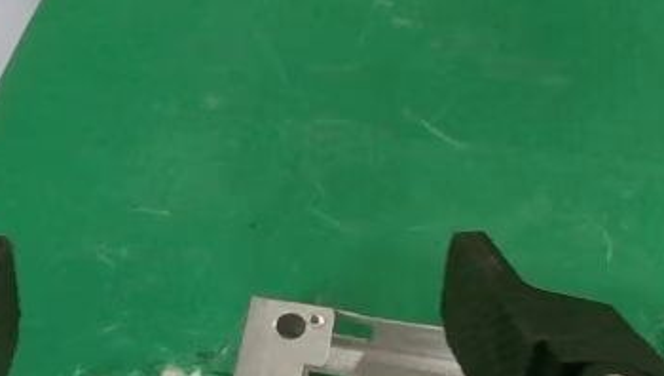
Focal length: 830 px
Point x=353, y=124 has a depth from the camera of 30.8 centimetres.
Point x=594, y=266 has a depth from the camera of 27.7 centimetres.
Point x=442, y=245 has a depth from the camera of 28.0 centimetres.
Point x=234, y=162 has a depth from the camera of 29.6 centimetres.
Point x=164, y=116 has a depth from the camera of 30.7 centimetres.
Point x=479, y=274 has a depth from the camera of 14.8 centimetres.
